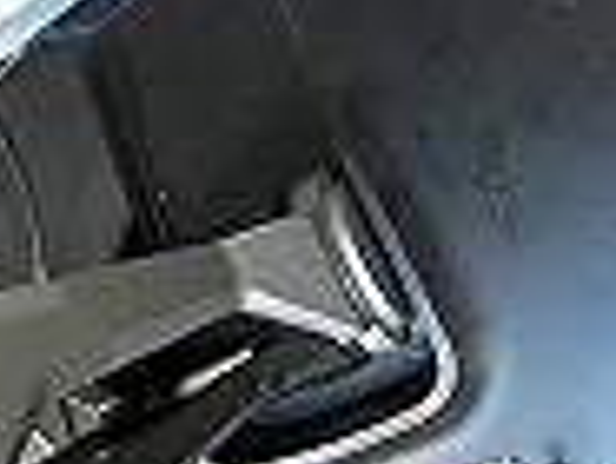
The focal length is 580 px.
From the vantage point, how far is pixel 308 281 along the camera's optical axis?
30.3cm

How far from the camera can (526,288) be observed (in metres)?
0.38

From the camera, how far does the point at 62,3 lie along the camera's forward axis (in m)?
0.81

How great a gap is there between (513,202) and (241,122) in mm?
234

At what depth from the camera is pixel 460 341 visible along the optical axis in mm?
391

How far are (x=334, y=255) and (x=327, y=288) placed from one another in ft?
0.09

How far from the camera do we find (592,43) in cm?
36.5

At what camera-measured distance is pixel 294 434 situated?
44.7 centimetres

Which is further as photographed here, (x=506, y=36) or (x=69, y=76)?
(x=69, y=76)

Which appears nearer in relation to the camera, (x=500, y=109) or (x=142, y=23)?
(x=500, y=109)

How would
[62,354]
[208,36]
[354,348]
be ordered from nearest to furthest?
[62,354], [354,348], [208,36]

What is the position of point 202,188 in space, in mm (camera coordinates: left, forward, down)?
(91, 501, -37)

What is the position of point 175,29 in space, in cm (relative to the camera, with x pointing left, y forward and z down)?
(12.1, 53.5, -18.4)

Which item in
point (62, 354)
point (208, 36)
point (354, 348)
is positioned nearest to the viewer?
point (62, 354)

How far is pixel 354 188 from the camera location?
38.2 cm

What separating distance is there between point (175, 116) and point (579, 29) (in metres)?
0.33

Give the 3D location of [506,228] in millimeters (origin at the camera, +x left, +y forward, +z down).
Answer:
(-133, 382, -2)

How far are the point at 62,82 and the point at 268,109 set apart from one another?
0.20 m

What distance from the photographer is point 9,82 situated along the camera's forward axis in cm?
55.4

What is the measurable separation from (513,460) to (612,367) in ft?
0.29

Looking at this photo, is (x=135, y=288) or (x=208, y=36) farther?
(x=208, y=36)

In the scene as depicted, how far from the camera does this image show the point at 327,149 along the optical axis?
0.46 metres

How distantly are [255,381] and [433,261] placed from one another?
0.19 metres
